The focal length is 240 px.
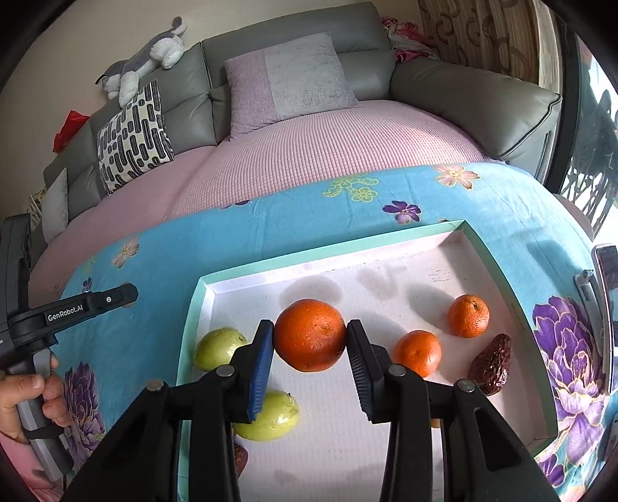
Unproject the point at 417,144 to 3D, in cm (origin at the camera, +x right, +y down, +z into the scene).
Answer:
(21.5, -23.8, 38.5)

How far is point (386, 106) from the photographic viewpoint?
55.9cm

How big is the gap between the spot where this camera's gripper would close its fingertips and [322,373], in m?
0.071

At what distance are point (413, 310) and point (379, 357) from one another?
12.7 centimetres

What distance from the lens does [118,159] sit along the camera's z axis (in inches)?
25.36

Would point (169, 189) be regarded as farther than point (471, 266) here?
Yes

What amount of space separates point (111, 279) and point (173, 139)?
2.323 feet

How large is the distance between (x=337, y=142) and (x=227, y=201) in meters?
0.247

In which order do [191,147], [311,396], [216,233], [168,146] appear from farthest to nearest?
[191,147] → [168,146] → [216,233] → [311,396]

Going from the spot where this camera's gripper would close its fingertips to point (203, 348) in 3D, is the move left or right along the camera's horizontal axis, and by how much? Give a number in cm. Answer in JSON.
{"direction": "left", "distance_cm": 8.8}

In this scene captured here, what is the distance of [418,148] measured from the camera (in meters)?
0.379

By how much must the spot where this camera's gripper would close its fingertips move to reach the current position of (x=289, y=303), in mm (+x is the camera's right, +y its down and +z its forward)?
(-19, 0, 99)

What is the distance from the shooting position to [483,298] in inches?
6.99

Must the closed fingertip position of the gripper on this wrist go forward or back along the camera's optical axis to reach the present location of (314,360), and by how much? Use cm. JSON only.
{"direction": "back", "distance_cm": 2.0}

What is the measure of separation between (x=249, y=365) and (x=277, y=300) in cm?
15.4

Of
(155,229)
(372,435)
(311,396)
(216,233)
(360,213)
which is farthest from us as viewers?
(155,229)

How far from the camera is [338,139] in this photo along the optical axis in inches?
17.03

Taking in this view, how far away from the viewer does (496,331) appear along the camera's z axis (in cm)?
15.5

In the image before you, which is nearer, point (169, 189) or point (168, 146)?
point (169, 189)

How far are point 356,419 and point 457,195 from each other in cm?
30.1

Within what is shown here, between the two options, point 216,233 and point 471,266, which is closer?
point 471,266

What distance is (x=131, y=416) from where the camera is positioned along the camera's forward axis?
0.154 ft

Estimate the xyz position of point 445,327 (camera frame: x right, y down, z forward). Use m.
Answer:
(0.118, 0.053, 0.174)

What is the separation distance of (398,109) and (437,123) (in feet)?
0.485

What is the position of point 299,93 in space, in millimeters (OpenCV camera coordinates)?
(-26, -508, 564)

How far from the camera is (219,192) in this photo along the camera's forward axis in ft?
1.441

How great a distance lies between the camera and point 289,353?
11.1cm
